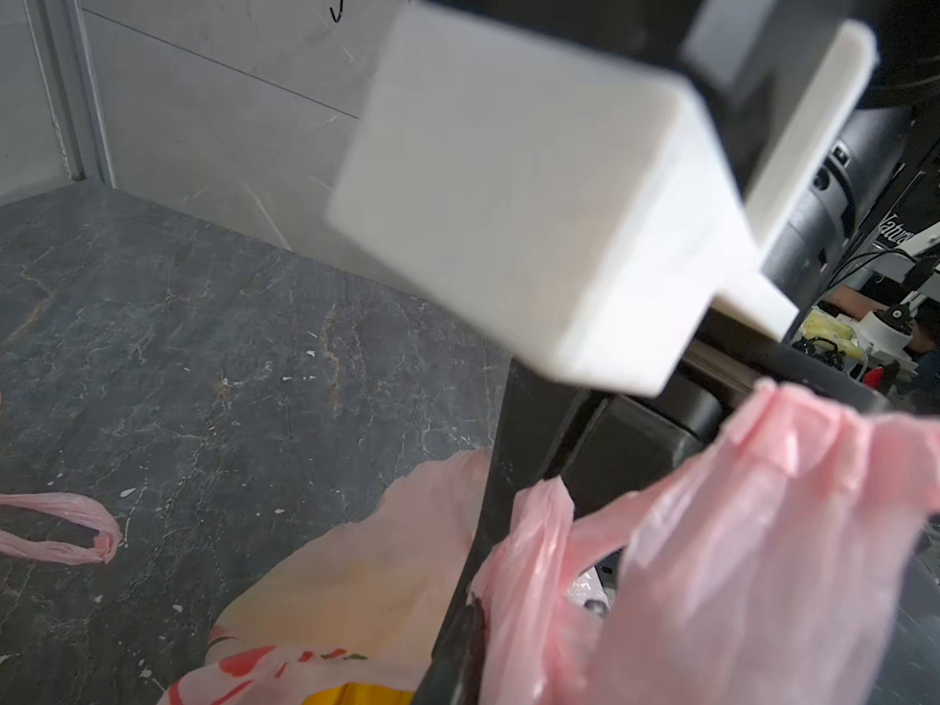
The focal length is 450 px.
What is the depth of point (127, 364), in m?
0.414
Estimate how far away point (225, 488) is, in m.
0.363
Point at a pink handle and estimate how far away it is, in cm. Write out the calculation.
Location: (74, 508)
Edge pixels: (6, 553), (8, 494)
Size in the image = sqrt((8 - 6)^2 + (553 - 494)^2) = 59 px
Real size ≈ 3.9 cm
Distance from the camera = focal length * real size / size in the image = 450 * 3.9 / 59 = 29.7 cm
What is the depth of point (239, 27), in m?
0.545
